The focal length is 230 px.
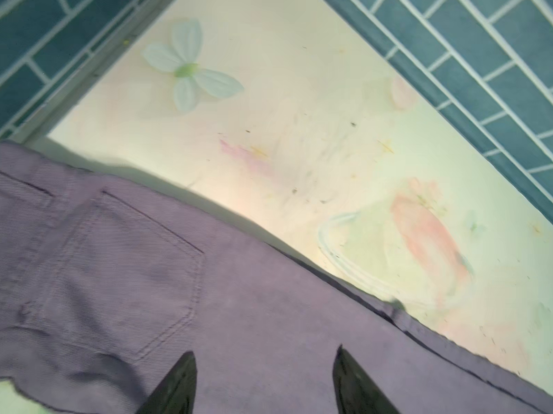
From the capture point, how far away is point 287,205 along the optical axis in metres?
0.297

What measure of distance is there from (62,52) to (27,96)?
0.056m

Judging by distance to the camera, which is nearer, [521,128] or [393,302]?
[393,302]

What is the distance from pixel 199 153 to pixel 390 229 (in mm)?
279

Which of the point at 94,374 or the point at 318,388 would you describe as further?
the point at 318,388

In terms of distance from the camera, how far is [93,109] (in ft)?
0.816

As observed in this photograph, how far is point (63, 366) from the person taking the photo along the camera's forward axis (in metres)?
0.200

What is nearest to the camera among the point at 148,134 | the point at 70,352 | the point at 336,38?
the point at 70,352

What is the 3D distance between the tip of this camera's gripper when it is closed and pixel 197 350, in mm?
189

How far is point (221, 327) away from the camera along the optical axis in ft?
0.819

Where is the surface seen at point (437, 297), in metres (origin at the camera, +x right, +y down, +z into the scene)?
(0.238, 0.126, 0.350)

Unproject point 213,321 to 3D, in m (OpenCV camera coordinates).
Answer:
(-0.070, 0.118, 0.248)

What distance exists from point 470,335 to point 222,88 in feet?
1.617

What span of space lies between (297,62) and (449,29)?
201 millimetres

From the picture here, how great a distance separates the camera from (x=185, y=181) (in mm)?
264

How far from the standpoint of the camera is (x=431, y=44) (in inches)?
13.55

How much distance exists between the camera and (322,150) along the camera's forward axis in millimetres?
326

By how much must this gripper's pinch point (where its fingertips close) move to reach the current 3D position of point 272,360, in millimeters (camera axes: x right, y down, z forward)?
(-1, 112, 169)

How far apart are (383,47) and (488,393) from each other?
52.0 centimetres

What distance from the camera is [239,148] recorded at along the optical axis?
28.9cm

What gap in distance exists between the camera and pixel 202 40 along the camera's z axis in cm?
29.6

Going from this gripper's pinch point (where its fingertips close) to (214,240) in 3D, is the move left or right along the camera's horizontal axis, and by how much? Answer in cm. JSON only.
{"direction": "left", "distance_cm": 6.8}

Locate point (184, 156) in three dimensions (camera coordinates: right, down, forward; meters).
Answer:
(-0.108, -0.055, 0.268)

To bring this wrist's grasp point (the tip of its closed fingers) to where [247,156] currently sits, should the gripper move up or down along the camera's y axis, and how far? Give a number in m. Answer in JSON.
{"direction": "up", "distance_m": 0.112}

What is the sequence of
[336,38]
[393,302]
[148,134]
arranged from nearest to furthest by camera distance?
[148,134] < [393,302] < [336,38]

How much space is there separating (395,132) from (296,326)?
30.8 cm

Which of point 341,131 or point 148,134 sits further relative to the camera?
point 341,131
